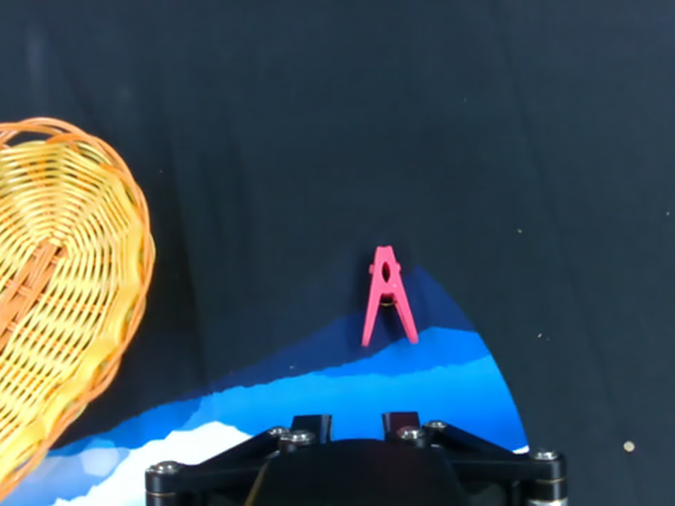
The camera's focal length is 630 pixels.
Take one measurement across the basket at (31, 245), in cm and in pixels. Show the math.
True span ≈ 17.1 cm
Opposite edges: (29, 120), (29, 471)
Apparent span = 471 - 120 = 351 px
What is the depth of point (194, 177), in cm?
37.1
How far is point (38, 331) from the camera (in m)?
0.34
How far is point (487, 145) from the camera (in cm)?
38.6
